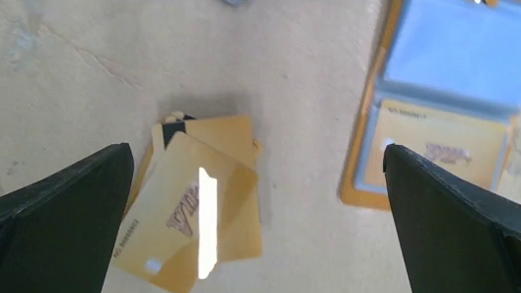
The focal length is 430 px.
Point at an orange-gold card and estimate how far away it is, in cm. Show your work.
Position in the image: (157, 254)
Edges: (145, 279), (219, 152)
Apparent size = sqrt((219 - 145)^2 + (279 - 152)^2) = 147 px
Actual size: about 8.4 cm
Depth = focal length * actual size / apparent size = 430 * 8.4 / 147 = 24.6 cm
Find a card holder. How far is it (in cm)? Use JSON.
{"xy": [468, 34], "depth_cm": 24.7}
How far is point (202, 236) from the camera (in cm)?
24.0
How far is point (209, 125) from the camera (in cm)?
23.4
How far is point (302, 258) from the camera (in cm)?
27.2
